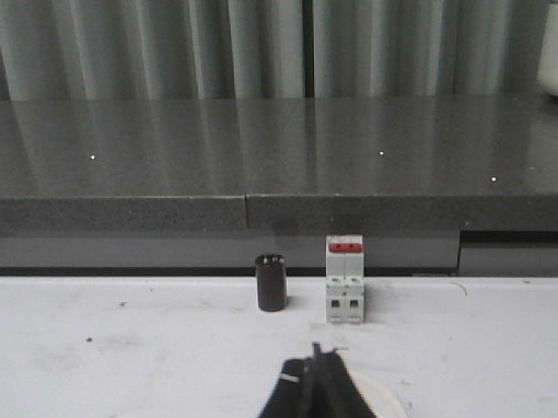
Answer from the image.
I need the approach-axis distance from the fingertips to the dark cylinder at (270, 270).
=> about 378 millimeters
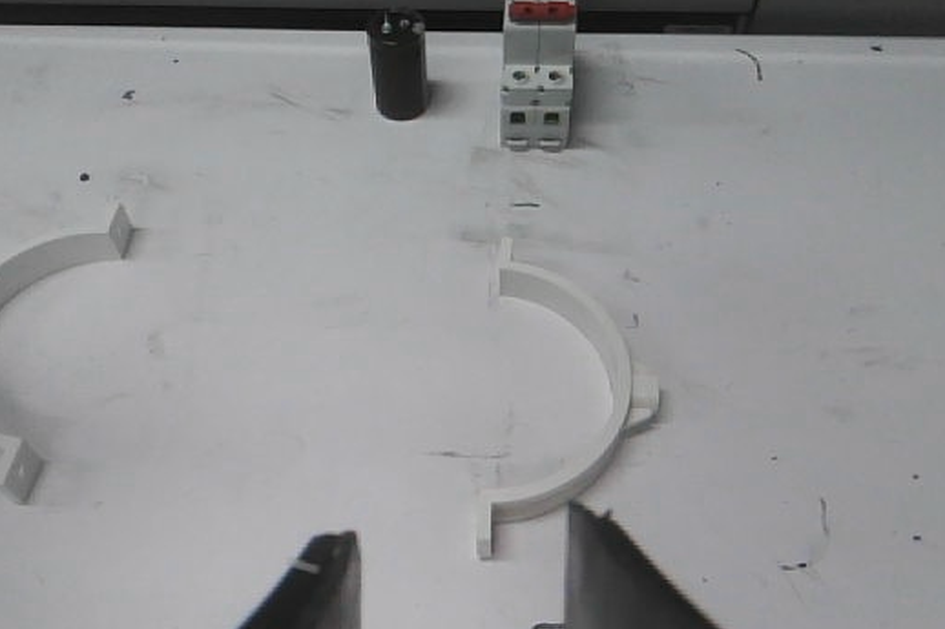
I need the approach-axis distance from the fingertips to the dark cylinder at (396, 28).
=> about 388 millimeters
